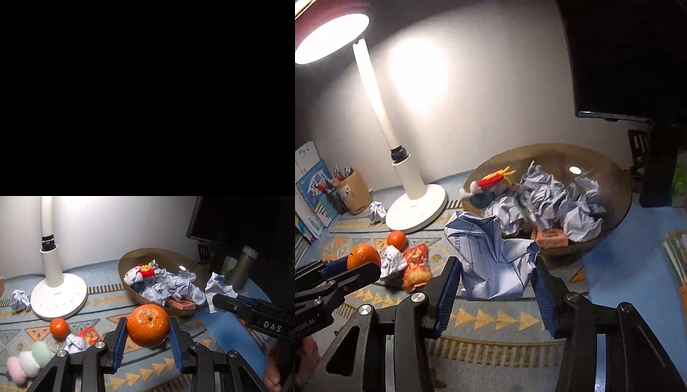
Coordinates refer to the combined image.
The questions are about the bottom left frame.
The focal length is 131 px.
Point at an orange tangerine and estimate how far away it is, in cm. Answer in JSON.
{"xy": [147, 325], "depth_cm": 9.8}
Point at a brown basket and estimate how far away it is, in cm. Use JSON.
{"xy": [135, 255], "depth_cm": 40.0}
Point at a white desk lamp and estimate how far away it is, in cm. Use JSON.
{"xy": [59, 294], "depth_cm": 26.2}
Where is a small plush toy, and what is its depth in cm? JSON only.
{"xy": [137, 274], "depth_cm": 25.7}
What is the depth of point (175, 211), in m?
0.372
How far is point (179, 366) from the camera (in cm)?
6.5
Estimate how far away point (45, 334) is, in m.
0.192
